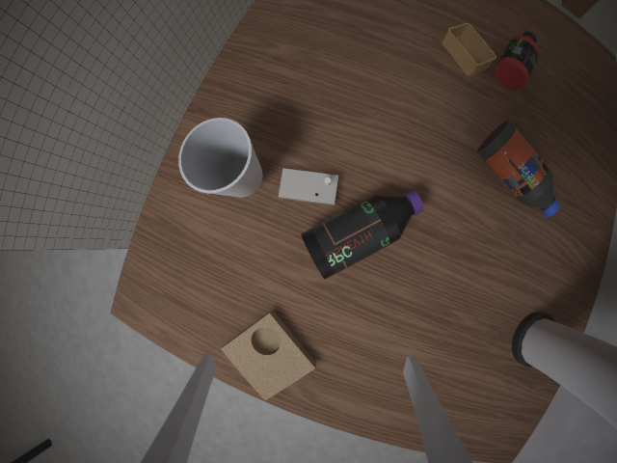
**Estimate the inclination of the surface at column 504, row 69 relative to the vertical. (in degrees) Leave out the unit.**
0

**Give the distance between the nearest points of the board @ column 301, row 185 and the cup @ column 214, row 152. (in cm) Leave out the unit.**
3

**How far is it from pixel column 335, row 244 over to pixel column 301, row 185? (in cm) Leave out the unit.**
10

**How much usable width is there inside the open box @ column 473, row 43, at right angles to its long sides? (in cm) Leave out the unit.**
5

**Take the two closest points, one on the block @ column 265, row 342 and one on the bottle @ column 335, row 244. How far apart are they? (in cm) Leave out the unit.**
9

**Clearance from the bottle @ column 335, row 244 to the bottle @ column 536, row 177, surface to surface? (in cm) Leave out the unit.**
12

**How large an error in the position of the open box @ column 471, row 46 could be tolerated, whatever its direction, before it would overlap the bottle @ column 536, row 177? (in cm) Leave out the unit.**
10

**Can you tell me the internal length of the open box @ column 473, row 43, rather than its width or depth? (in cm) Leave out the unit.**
7

